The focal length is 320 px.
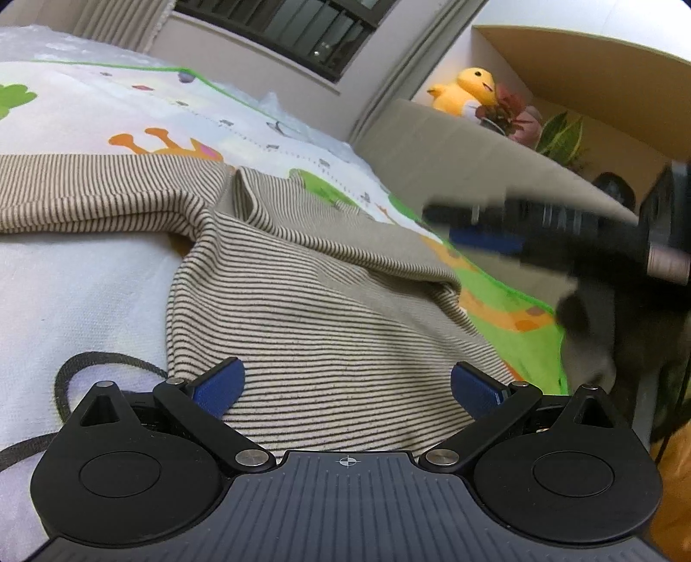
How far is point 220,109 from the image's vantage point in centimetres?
54.9

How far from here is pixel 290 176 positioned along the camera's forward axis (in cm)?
41.4

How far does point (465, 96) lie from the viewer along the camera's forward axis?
42.70 inches

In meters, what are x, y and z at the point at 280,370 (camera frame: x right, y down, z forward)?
(-0.033, 0.041, 0.152)

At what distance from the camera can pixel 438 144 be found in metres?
0.89

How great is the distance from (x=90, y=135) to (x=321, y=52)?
7.036ft

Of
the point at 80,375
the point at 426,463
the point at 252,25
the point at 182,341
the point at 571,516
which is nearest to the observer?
the point at 571,516

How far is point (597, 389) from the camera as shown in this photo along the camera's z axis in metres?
0.07

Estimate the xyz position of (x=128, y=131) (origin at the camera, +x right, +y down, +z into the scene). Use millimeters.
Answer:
(-227, -160, 248)

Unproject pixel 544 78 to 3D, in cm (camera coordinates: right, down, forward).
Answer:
(90.4, -95.6, 104.8)

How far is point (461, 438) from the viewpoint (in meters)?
0.07

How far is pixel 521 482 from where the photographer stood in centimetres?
4.7

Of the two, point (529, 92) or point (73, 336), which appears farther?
point (529, 92)

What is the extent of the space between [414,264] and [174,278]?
0.22 meters

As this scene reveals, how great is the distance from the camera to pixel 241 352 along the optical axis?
0.15 meters

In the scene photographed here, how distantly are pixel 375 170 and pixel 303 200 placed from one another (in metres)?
0.93

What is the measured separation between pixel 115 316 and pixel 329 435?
0.12 m

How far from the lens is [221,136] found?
0.42 meters

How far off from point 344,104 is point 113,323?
2.18m

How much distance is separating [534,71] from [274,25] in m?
1.62

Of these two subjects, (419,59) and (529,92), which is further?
(419,59)

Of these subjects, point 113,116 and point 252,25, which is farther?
point 252,25

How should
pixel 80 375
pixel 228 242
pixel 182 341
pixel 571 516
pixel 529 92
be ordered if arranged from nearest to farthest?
pixel 571 516
pixel 80 375
pixel 182 341
pixel 228 242
pixel 529 92
